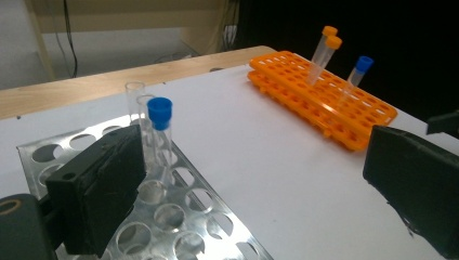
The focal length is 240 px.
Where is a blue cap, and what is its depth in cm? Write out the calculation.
Location: (159, 104)
Opposite edges: (159, 98), (159, 130)
Size in pixels = 130 − 98 = 32 px
Physical size ≈ 2.2 cm
Distance = focal length × physical size / size in pixels = 240 × 2.2 / 32 = 16.5 cm
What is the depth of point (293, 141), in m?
0.354
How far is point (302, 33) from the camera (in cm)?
125.2
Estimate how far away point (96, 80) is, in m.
0.409
